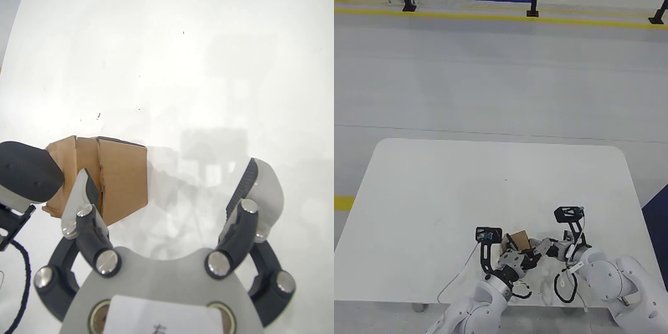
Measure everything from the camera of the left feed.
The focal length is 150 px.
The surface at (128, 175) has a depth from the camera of 166 mm.
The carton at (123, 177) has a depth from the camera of 158 mm.
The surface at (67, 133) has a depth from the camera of 262 mm.
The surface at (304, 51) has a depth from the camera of 134 mm.
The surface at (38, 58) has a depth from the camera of 315 mm.
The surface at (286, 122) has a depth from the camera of 143 mm.
